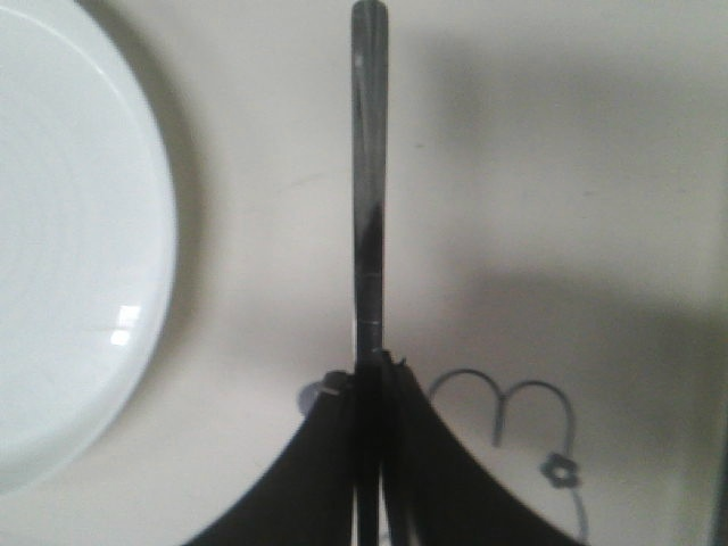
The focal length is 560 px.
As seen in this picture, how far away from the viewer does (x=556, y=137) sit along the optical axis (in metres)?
0.18

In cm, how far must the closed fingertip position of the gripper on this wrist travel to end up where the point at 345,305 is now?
7.4

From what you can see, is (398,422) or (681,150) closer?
(398,422)

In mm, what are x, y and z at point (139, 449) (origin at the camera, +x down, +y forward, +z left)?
(65, 193, 76)

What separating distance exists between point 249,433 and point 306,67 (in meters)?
0.12

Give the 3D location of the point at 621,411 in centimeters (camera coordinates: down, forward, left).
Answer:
(4.8, 18.1, -8.4)

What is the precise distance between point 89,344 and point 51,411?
2.6 centimetres

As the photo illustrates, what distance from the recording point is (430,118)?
0.19 meters

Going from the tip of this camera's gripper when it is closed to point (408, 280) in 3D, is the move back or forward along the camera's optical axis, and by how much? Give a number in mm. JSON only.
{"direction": "forward", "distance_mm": 70}

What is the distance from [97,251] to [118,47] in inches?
2.78

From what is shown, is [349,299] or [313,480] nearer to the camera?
[313,480]

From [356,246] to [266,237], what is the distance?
0.08 meters

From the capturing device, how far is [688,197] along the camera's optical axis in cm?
17.9

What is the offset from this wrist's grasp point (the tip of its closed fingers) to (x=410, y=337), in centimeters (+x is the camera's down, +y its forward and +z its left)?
(-0.6, 7.0, -1.4)

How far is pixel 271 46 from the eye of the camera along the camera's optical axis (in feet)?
0.62

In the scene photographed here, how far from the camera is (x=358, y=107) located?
10.8cm

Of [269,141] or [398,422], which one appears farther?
[269,141]

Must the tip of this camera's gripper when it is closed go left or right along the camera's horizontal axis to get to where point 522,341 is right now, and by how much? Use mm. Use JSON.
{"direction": "right", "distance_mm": 50}

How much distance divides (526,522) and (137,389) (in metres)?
0.16

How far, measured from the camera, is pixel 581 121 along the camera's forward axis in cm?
18.2

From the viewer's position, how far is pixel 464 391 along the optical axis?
18.5cm

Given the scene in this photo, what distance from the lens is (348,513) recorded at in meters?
0.07

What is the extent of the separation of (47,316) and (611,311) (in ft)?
0.62

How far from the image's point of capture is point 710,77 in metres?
0.18

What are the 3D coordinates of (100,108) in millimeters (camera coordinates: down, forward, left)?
(-50, 188, 86)
